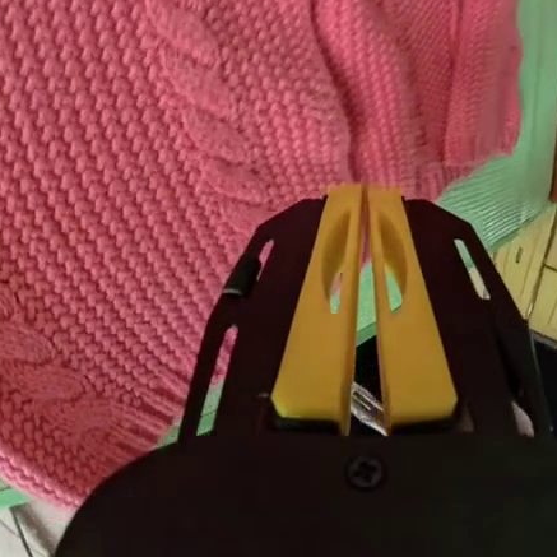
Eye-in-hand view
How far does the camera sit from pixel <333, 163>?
I'd estimate 18.7 centimeters.
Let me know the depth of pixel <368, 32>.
15.6 centimeters.
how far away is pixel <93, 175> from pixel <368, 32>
approx 15.1 centimeters
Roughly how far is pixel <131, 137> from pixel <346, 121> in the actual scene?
Approximately 11.2 centimeters.
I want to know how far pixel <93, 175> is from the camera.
The camera is 12.9 centimeters from pixel <93, 175>.
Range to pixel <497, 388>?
The depth is 6.2 centimeters.
